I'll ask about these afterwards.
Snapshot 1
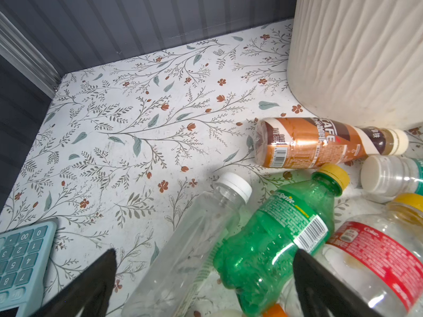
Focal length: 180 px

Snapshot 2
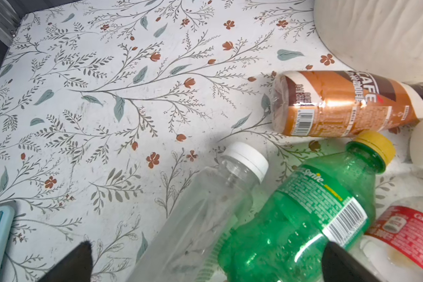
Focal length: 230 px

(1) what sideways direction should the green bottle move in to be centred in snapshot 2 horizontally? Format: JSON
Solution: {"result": "left"}
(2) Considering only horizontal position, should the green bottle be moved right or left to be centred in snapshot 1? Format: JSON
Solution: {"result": "left"}
